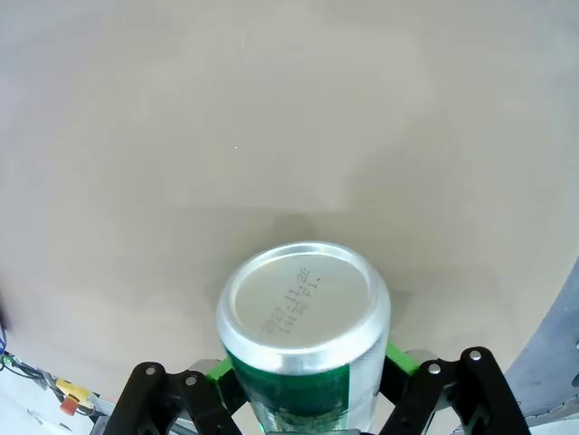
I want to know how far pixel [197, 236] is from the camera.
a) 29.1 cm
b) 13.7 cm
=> b)
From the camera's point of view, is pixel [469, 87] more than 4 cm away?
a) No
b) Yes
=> b)
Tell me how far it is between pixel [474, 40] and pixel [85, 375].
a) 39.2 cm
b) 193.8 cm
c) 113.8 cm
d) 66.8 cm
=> a)
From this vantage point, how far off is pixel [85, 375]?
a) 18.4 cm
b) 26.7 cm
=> b)
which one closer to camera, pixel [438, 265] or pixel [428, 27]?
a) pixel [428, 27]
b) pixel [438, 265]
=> a)
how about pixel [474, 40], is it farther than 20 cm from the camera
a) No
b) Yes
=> a)
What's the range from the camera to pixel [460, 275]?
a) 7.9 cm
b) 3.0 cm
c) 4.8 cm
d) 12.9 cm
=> d)
